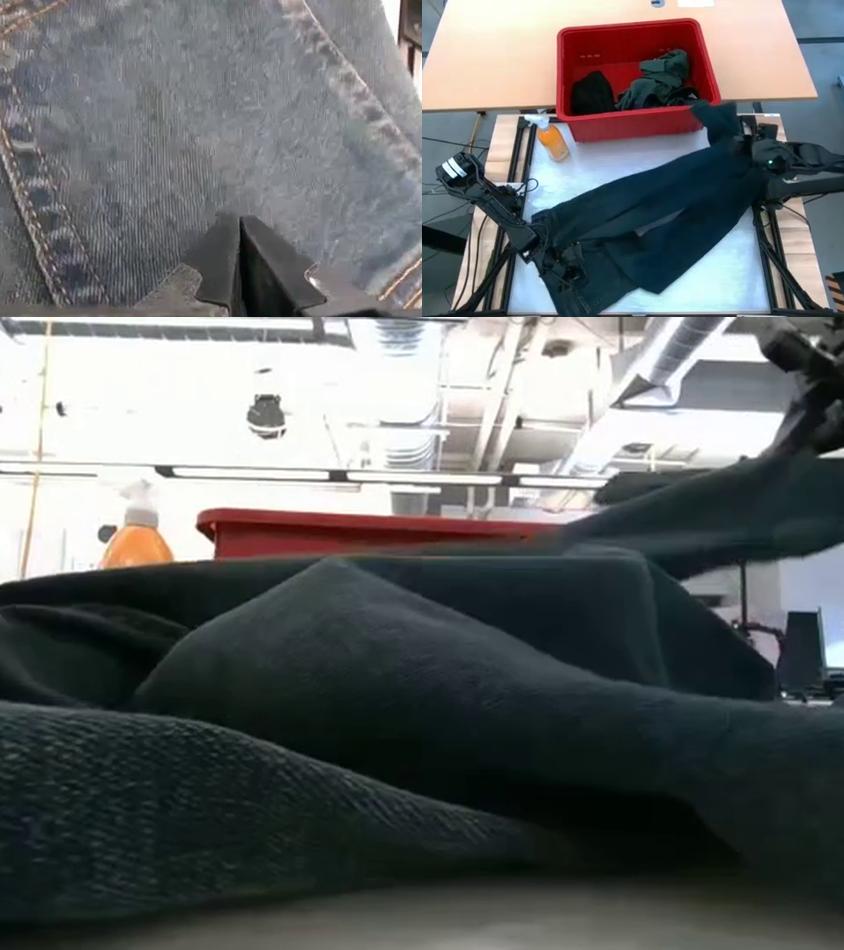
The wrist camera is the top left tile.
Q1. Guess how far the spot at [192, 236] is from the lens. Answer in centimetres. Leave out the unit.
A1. 12.1

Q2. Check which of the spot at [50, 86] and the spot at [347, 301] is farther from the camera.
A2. spot at [50, 86]

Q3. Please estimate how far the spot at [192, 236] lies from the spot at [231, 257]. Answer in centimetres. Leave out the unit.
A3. 4.6

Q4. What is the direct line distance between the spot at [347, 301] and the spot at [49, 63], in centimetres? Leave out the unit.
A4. 11.0

